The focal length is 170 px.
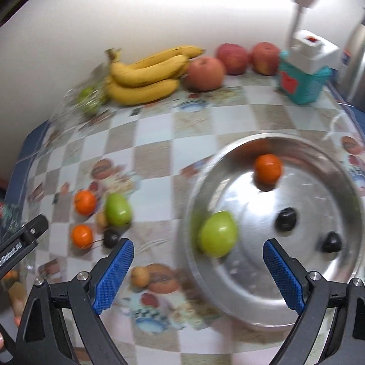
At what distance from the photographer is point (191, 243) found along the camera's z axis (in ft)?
0.55

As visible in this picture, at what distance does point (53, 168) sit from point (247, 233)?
41.3 centimetres

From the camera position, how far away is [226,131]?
0.24 m

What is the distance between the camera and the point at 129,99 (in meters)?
0.31

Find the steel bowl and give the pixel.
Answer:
[349,202]

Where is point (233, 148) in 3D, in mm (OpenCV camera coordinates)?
(60, -41, 195)

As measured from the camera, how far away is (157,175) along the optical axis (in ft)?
0.79

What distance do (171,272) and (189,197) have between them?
9.3 centimetres

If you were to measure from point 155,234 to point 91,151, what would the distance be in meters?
0.21

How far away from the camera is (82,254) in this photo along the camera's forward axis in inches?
8.78

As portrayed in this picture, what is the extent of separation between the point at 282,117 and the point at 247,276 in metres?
0.24

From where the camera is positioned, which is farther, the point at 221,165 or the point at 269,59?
the point at 269,59

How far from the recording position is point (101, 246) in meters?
0.22

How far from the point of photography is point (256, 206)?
19.3cm

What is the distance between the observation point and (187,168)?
0.768ft

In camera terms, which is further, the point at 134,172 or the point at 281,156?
the point at 134,172

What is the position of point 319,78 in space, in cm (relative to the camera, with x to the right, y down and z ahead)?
(21.5, -17.6, 17.3)

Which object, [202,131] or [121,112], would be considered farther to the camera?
[121,112]
